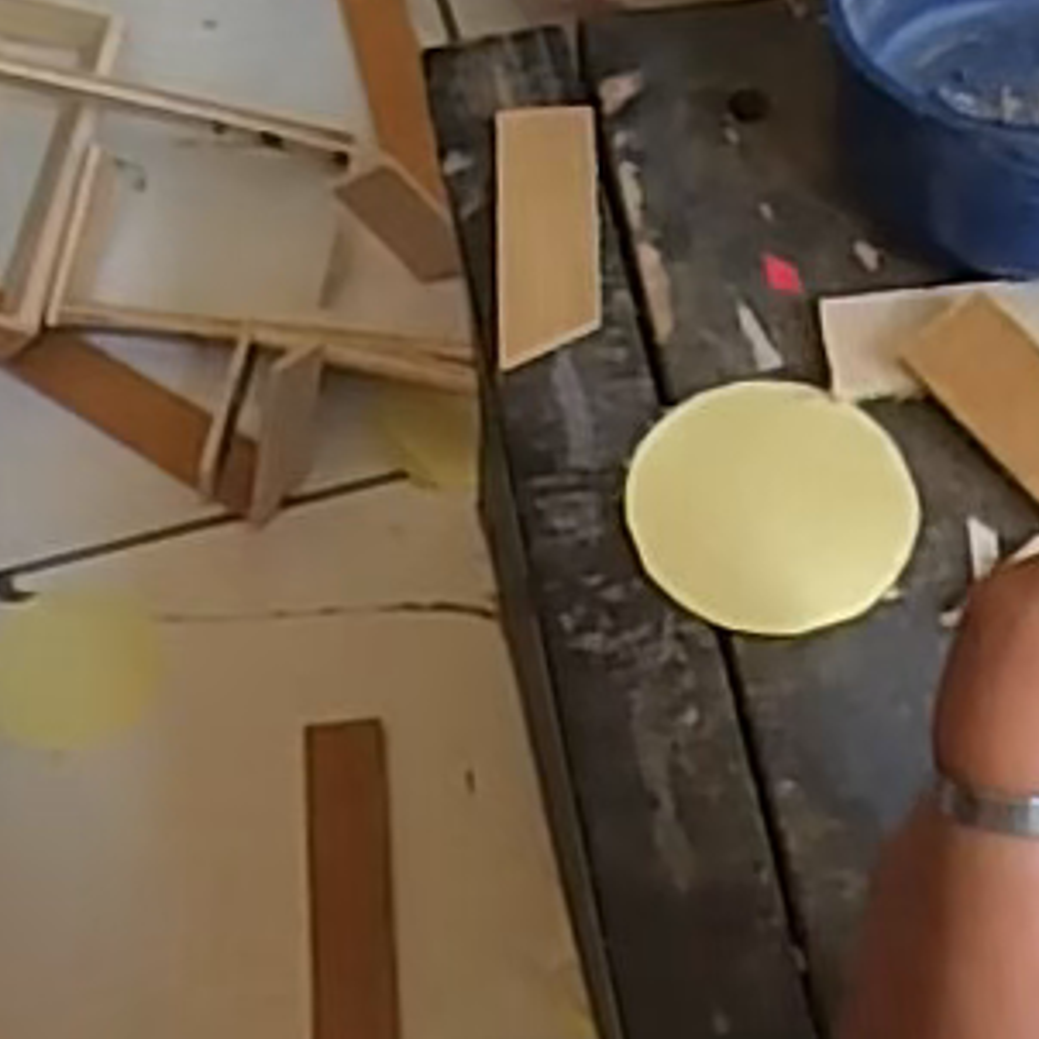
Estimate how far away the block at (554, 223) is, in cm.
40.2
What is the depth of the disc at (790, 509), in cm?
37.0
